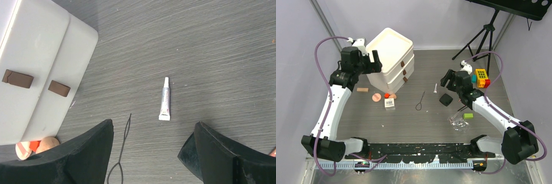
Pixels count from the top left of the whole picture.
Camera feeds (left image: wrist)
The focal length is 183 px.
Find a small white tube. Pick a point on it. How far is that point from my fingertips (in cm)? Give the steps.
Where the fingertips would meet: at (153, 125), depth: about 14.9 cm
Small white tube: at (164, 99), depth: about 30.0 cm
Ahead = object depth - fingertip depth = 30.0 - 14.9 = 15.1 cm
Right of the fingertips: about 1.6 cm
Down from the fingertips: about -2.5 cm
Straight-line distance = sqrt(ahead^2 + right^2 + down^2) = sqrt(15.1^2 + 1.6^2 + (-2.5)^2) = 15.4 cm
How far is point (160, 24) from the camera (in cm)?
32.7
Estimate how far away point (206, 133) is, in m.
0.115
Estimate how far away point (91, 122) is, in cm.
36.9
